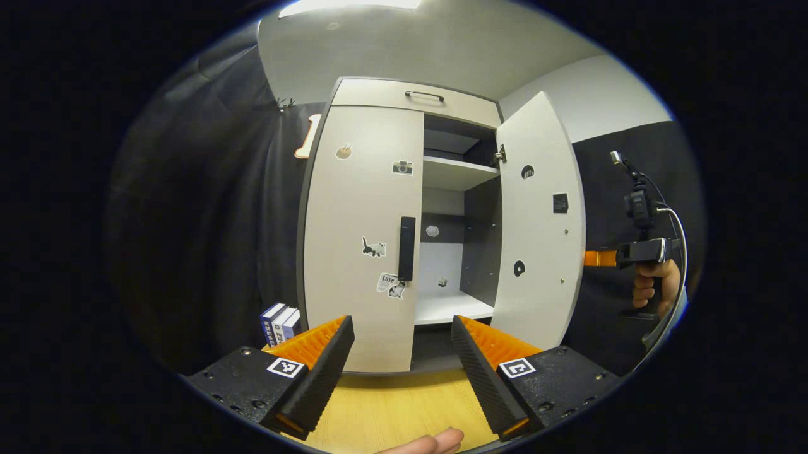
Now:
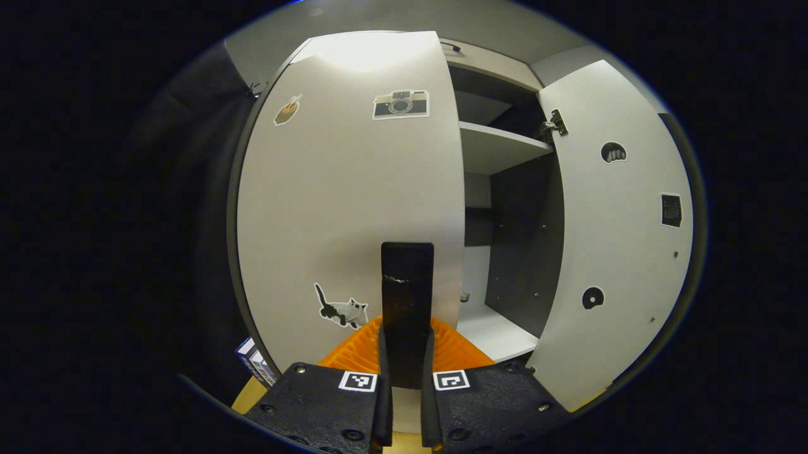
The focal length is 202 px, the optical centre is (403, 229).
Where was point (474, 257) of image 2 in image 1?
[452, 252]
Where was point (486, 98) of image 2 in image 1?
[462, 136]
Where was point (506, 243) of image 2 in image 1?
[472, 240]
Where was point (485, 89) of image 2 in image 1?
[460, 131]
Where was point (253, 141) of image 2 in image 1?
[316, 164]
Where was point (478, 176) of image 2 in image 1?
[457, 192]
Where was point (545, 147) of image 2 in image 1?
[494, 172]
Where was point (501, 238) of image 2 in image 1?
[469, 237]
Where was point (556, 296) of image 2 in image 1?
[501, 271]
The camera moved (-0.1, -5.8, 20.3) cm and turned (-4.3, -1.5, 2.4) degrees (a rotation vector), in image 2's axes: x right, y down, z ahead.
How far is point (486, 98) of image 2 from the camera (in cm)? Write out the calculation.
In image 1: (462, 136)
Lens distortion: too large to triangulate
Estimated depth ≈ 32.8 cm
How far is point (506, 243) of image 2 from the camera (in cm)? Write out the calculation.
In image 1: (472, 240)
Lens distortion: too large to triangulate
Estimated depth ≈ 46.1 cm
